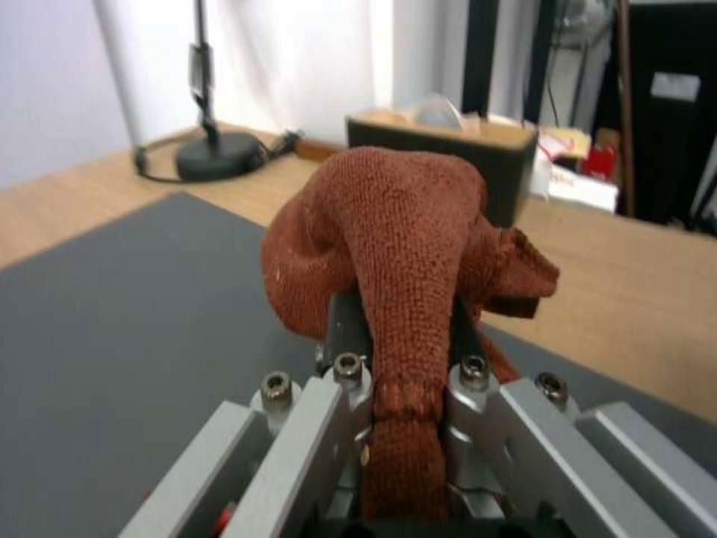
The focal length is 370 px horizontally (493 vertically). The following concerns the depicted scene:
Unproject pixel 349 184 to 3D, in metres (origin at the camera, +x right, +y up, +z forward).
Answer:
(-0.004, 0.023, 0.124)

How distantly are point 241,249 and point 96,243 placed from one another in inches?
7.73

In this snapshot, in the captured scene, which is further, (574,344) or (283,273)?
(574,344)

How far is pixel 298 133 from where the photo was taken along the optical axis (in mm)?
674

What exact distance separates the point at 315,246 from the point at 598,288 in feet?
1.07

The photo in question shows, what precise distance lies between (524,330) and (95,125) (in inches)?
46.02

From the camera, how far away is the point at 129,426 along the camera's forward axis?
253 millimetres

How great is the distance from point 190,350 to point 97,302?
0.14 meters

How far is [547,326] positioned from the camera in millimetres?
318

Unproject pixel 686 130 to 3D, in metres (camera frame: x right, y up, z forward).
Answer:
(1.624, 0.539, 1.802)

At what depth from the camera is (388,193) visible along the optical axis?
0.12 m

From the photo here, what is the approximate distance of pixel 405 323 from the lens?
0.10m

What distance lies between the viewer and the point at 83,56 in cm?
94.5

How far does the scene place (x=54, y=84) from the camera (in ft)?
3.00

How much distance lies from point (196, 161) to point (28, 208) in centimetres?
25.0

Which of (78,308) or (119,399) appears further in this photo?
(78,308)

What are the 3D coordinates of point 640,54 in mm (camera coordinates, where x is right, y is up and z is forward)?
(1403, 828, 1806)

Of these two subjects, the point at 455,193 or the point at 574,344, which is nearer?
the point at 455,193

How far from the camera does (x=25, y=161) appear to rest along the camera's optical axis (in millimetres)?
901

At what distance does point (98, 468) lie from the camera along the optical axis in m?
0.23

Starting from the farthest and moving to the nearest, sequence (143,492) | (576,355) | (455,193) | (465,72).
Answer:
(465,72) → (576,355) → (143,492) → (455,193)

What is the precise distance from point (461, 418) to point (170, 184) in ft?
2.05

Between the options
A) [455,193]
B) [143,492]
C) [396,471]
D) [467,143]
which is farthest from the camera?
[467,143]
